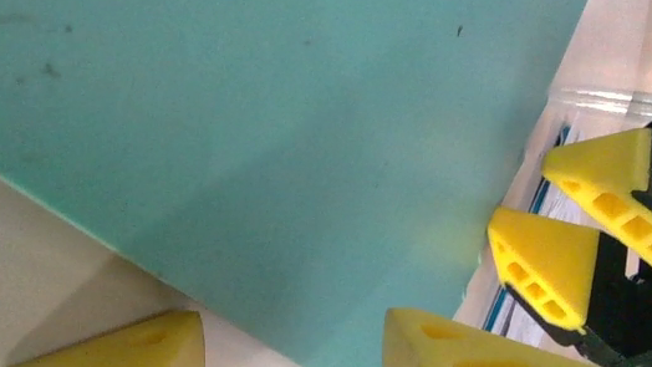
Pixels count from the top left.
> Does the files located at (493,304) lie within pixel columns 0 to width / 2?
[a] no
[b] yes
[a]
> Suppose this picture is shown in a mirrored, selfie-style preview. Does the files located at (493,304) appear on the right or left side of the folder located at (237,76)?
[a] right
[b] left
[b]
> A caption banner slides in from one edge of the photo. From which edge, top or bottom, must it come to cover the files located at (493,304) before the folder located at (237,76)?
[a] top
[b] bottom
[b]
> To make 'the files located at (493,304) is ___ the camera than the folder located at (237,76)' false, which would you put in the blank, farther from or closer to?
[a] closer to
[b] farther from
[a]
